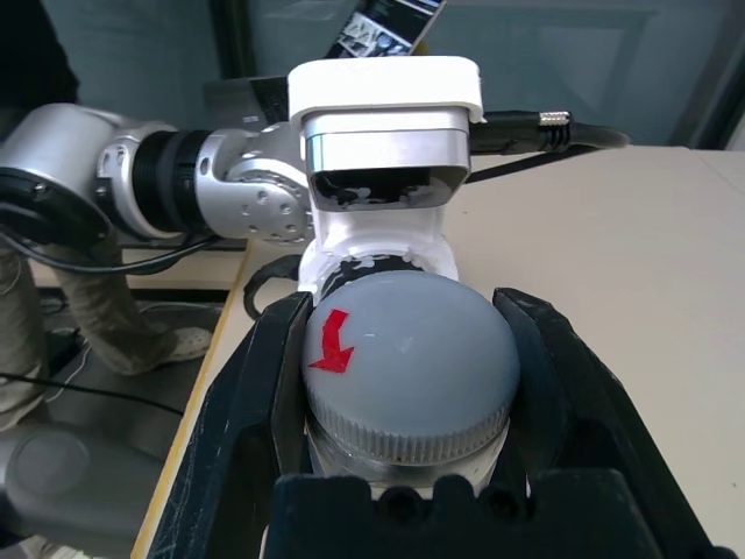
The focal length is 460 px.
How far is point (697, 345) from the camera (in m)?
0.377
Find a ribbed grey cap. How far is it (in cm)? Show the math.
Pixel: (412, 367)
Edges: (304, 368), (518, 368)
Size in pixels = 518 - 304 = 214 px
Physical size: about 4.8 cm
Depth = focal length * physical size / size in pixels = 460 * 4.8 / 214 = 10.3 cm
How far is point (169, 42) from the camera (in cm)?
95.1
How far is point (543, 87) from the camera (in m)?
1.063
